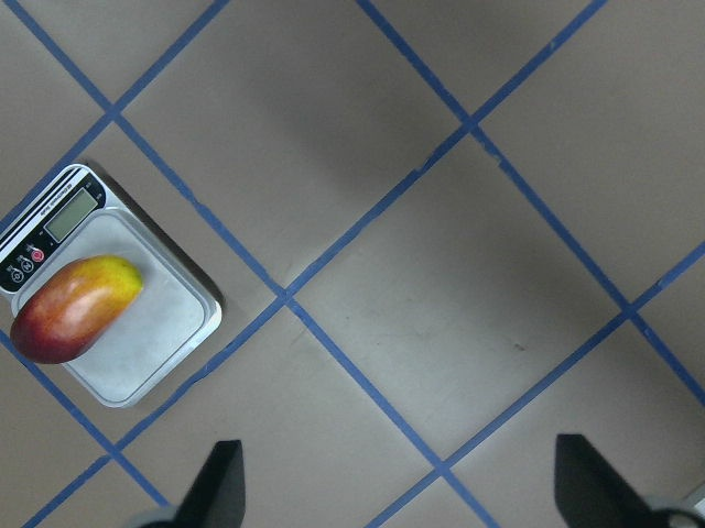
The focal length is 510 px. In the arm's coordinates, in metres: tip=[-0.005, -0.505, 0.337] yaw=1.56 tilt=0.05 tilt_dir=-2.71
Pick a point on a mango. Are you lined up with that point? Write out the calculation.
Mango: at (69, 312)
Spot straight below the gripper: (379, 301)
Error right in the image ≈ -0.254 m
Error up in the image ≈ 0.007 m (as if seen from straight overhead; perspective puts the point's pixel below the landing spot)
Image right, in the arm's axes = (cos(yaw), sin(yaw)) = (cos(1.56), sin(1.56)) = (0.011, 1.000)
Image up, in the arm's axes = (-sin(yaw), cos(yaw)) = (-1.000, 0.011)
Move = error right × image right + error up × image up = -0.254 × (0.011, 1.000) + 0.007 × (-1.000, 0.011) = (-0.010, -0.254) m
Target = tip + move = (-0.005, -0.505) + (-0.010, -0.254) = (-0.015, -0.759) m
Distance to move = √((-0.010)² + (-0.254)²) = 0.254 m
Lined up (within 0.02 m)? 0.254 ≥ 0.02, so no
